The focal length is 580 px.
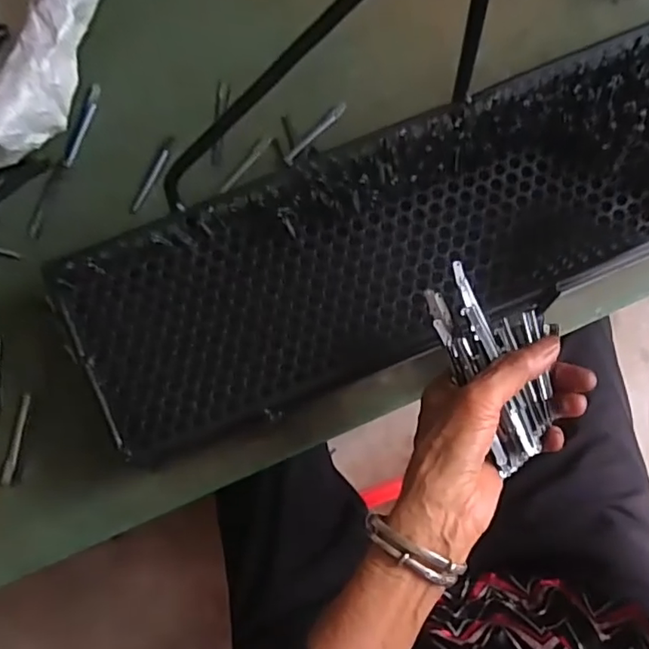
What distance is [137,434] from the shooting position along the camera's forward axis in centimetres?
41.0

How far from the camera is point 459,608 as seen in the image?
39.7cm

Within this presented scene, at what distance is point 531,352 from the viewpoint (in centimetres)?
31.4

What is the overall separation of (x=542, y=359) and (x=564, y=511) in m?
0.225

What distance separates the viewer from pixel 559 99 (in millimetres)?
399

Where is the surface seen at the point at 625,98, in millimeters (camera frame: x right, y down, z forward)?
(202, -147, 393)

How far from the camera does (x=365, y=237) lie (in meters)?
0.415

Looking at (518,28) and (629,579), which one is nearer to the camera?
(629,579)

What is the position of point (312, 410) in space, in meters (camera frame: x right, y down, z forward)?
(-0.006, 0.069, 0.453)

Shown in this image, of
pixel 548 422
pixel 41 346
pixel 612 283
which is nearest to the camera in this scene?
pixel 548 422

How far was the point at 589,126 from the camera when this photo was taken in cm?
38.9

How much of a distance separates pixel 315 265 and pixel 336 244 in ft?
0.065

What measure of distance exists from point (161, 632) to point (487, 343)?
933 millimetres

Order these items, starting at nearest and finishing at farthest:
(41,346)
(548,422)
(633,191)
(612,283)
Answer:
1. (548,422)
2. (633,191)
3. (612,283)
4. (41,346)

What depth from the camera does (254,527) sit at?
51.3 centimetres

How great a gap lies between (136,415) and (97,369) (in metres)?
0.038

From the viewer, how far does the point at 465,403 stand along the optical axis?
30.6 centimetres

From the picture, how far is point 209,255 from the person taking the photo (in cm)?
43.0

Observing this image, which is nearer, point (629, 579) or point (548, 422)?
point (548, 422)

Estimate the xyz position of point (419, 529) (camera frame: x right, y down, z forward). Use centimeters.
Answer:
(5.0, 10.9, 29.0)

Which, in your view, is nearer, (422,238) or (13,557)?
(422,238)

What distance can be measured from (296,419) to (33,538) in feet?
0.733

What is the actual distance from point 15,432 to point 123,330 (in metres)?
0.140
